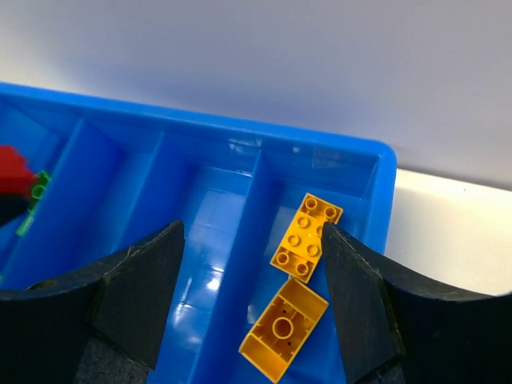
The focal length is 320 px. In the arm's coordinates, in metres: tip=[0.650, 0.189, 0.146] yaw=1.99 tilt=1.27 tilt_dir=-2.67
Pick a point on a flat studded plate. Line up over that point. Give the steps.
Flat studded plate: at (306, 237)
Going straight down, the gripper lands at: (278, 263)
Error right in the picture ≈ 0.022 m
Error up in the picture ≈ 0.020 m
Picture right, in the arm's axes = (cos(yaw), sin(yaw)) = (cos(1.99), sin(1.99)) = (-0.407, 0.913)
Picture up, in the arm's axes = (-sin(yaw), cos(yaw)) = (-0.913, -0.407)
Move = error right * picture right + error up * picture up = 0.022 * (-0.407, 0.913) + 0.020 * (-0.913, -0.407) = (-0.027, 0.012) m
Target = tip + move = (0.650, 0.189) + (-0.027, 0.012) = (0.623, 0.201) m
Length of the move = sqrt((-0.027)^2 + 0.012^2) = 0.030 m
Already lined up (within 0.02 m)? 0.030 >= 0.02, so no
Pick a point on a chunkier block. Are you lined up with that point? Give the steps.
Chunkier block: at (284, 330)
Going straight down, the gripper lands at: (278, 263)
Error right in the picture ≈ 0.006 m
Error up in the picture ≈ -0.045 m
Picture right, in the arm's axes = (cos(yaw), sin(yaw)) = (cos(1.99), sin(1.99)) = (-0.407, 0.913)
Picture up, in the arm's axes = (-sin(yaw), cos(yaw)) = (-0.913, -0.407)
Move = error right * picture right + error up * picture up = 0.006 * (-0.407, 0.913) + (-0.045) * (-0.913, -0.407) = (0.039, 0.024) m
Target = tip + move = (0.650, 0.189) + (0.039, 0.024) = (0.689, 0.213) m
Length of the move = sqrt(0.039^2 + 0.024^2) = 0.046 m
Lined up (within 0.02 m)? 0.046 >= 0.02, so no
